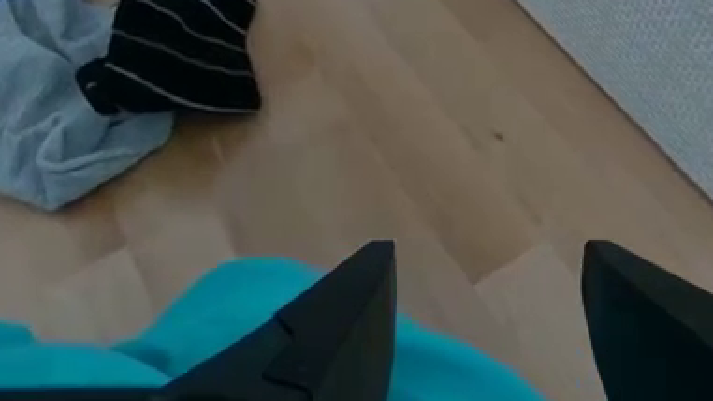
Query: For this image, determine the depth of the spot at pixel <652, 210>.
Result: I'd say 0.289 meters.
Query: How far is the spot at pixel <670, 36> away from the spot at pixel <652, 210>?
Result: approx 0.089 meters
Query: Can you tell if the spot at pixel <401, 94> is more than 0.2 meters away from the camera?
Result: Yes
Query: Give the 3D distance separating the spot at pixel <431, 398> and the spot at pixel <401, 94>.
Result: roughly 0.183 meters
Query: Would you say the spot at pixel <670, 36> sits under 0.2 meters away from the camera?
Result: No
